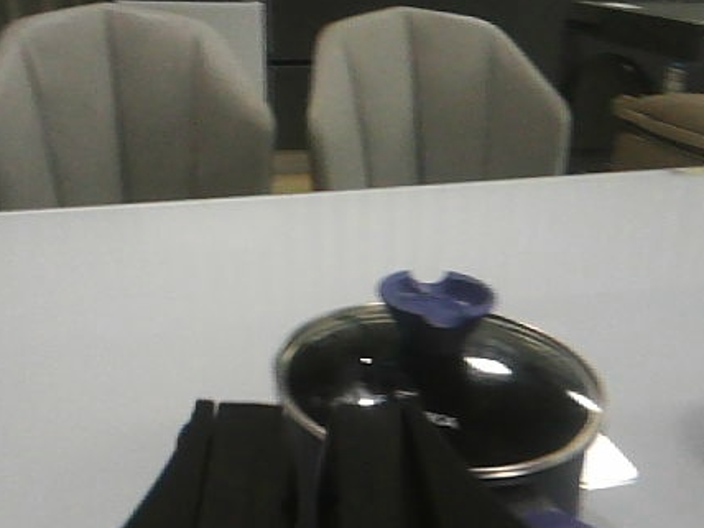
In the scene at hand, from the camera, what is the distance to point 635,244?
0.866m

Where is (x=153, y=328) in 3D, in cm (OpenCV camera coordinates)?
(-16.1, 5.2, 64.8)

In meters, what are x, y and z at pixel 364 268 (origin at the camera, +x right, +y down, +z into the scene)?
(0.012, 0.005, 0.778)

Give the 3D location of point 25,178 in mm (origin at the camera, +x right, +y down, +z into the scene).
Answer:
(-514, -135, 1249)

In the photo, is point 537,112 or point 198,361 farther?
point 537,112

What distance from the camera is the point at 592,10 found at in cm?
235.1

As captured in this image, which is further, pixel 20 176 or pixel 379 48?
pixel 379 48

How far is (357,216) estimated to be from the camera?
0.910 meters

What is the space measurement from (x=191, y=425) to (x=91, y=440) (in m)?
0.436

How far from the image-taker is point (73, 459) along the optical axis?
1.601 feet

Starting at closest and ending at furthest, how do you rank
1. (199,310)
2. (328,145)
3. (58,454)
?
(58,454) → (199,310) → (328,145)

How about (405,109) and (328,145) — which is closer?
(328,145)

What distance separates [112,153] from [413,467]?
134.4cm

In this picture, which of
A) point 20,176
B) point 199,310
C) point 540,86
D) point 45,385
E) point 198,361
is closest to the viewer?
point 45,385

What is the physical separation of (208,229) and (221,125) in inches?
20.54

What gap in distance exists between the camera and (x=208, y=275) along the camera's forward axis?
746 mm

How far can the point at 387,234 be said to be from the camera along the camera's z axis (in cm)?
86.1

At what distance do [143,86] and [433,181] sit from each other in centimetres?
54.4

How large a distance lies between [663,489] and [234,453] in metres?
0.454

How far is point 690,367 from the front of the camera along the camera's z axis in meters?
0.628

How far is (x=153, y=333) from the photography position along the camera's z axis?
639mm

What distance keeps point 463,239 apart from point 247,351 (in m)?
0.325

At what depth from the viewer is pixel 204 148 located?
1354 mm
